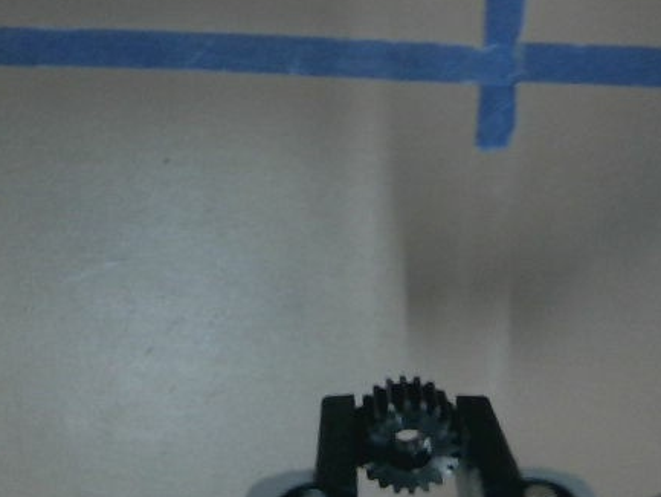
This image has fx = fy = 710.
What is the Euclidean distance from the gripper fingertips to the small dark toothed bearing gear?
My estimate: 0.011 m.
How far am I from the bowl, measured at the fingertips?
I can't find the bowl in this picture.
